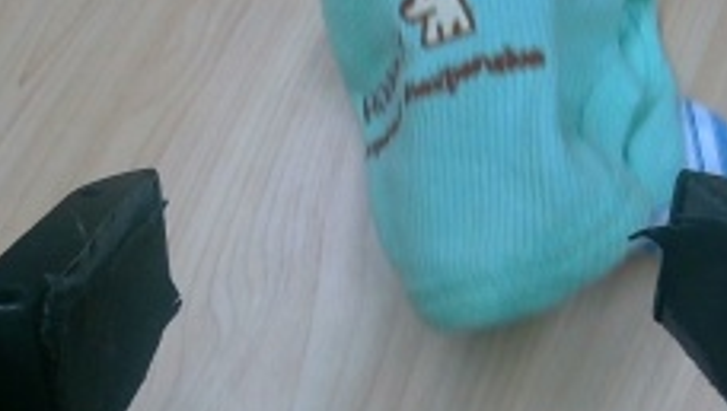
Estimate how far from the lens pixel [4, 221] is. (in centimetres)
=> Depth: 28.0 cm.
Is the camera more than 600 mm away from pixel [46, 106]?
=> No.
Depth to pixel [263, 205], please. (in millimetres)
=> Approximately 253 mm.
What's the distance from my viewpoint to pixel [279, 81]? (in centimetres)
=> The camera is 27.3 cm from pixel [279, 81].
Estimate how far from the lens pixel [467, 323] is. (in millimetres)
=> About 179 mm from the camera.
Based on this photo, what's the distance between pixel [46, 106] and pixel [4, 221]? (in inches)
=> Roughly 2.1 in in a straight line.
